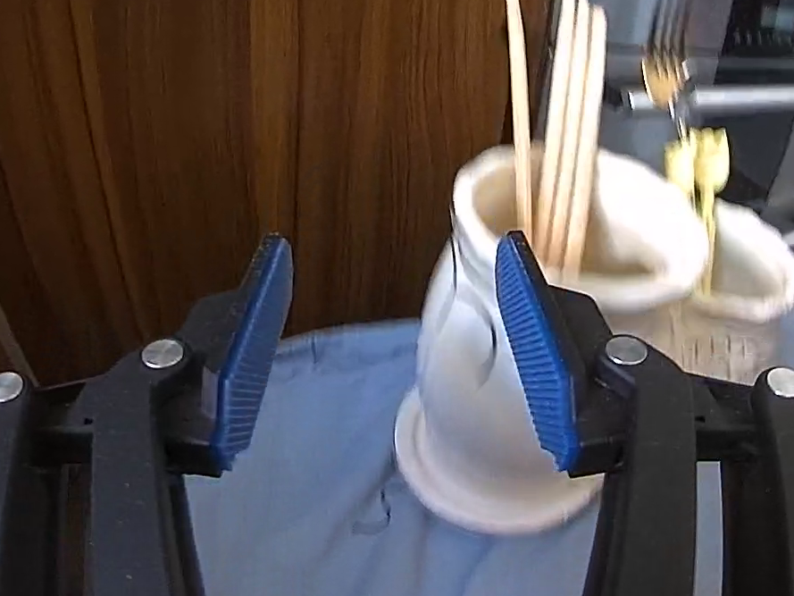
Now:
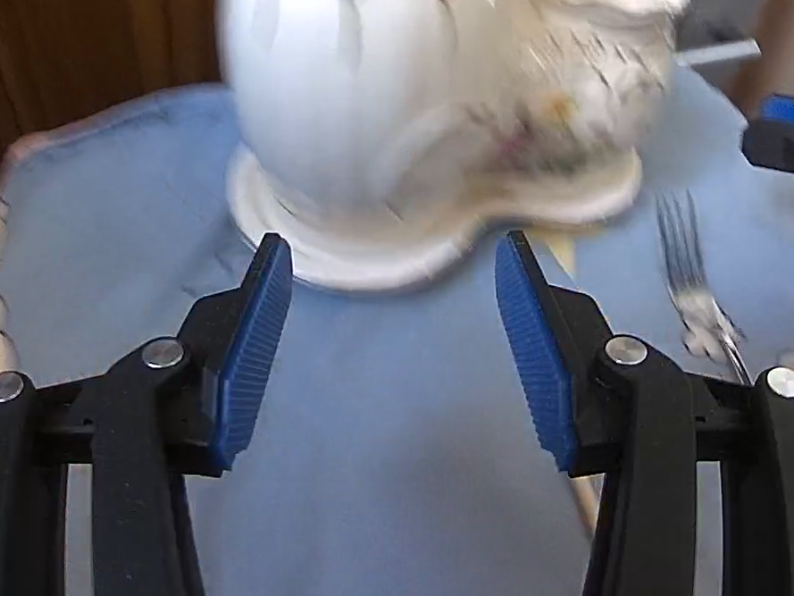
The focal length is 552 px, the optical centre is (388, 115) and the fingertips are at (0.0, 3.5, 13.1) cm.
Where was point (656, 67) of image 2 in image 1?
[767, 350]
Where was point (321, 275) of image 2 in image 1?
[474, 519]
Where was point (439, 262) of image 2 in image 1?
[575, 509]
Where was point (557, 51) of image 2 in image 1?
[695, 353]
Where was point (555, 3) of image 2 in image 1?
[698, 315]
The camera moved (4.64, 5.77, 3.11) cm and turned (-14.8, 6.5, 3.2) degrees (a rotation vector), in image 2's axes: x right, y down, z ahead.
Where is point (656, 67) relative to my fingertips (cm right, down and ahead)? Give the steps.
In image 1: (767, 350)
Lens distortion: too large to triangulate
Estimated depth: about 18.3 cm
Right of the camera: about 9.7 cm
Down from the camera: about -1.7 cm
From the fingertips = (right, down, depth) - fingertips = (9.7, -1.7, 18.3) - (0.0, 3.5, 13.1) = (9.7, -5.2, 5.2) cm
If I closed now, would that point be between the fingertips? no
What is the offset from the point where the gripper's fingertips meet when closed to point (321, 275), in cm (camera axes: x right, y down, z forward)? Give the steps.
In image 1: (474, 519)
Lens distortion: too large to triangulate
Estimated depth: about 18.8 cm
Right of the camera: about -2.4 cm
Down from the camera: about 5.7 cm
From the fingertips = (right, down, depth) - fingertips = (-2.4, 5.7, 18.8) - (0.0, 3.5, 13.1) = (-2.4, 2.2, 5.7) cm
If I closed now, would that point be between the fingertips? no
